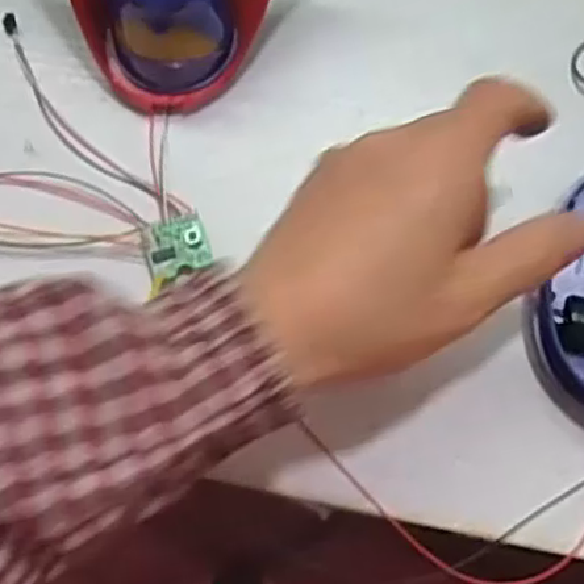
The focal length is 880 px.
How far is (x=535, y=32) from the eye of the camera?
38.6 centimetres

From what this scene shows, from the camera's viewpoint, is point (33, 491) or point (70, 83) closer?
point (33, 491)

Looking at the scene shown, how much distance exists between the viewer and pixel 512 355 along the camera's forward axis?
1.178 feet

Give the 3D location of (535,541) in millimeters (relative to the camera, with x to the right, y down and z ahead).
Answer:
(93, 95, 341)

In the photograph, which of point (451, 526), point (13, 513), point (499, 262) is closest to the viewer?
point (13, 513)

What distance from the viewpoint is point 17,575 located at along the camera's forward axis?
0.866 feet

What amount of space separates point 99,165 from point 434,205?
0.166m

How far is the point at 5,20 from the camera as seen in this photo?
15.05 inches

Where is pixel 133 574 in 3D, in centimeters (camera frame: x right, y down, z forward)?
(-8.9, 15.9, 49.7)

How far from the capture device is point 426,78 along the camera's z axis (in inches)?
15.22

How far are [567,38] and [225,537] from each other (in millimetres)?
330

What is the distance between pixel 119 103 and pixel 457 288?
18.4 centimetres

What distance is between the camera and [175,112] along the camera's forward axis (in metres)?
0.376

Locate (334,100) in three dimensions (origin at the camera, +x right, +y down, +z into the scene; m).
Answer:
(0.019, -0.084, 0.385)

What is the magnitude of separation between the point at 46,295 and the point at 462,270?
12.5 cm

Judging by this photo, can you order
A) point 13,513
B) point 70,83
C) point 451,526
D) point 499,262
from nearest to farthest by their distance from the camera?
point 13,513 < point 499,262 < point 451,526 < point 70,83

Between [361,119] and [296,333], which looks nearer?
[296,333]

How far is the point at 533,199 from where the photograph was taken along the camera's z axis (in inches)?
14.61

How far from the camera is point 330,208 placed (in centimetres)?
27.2

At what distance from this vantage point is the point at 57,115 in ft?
1.239

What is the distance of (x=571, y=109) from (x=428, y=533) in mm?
187

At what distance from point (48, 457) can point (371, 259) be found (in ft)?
0.353

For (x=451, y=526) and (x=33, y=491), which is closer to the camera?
(x=33, y=491)
